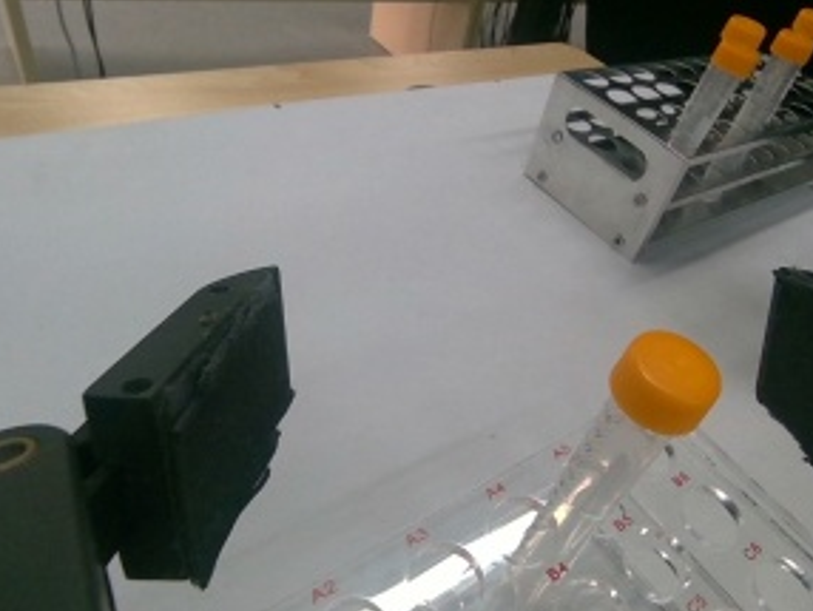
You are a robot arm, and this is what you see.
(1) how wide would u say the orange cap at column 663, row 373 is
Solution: 20mm
